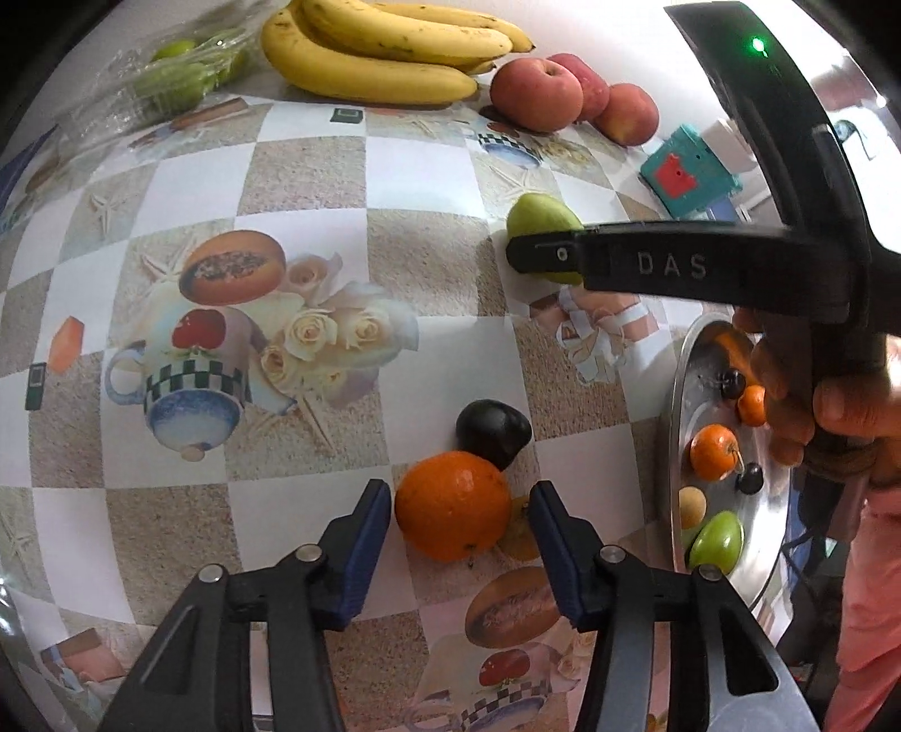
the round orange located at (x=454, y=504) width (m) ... 0.038
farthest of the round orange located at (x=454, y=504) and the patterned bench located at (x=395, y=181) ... patterned bench
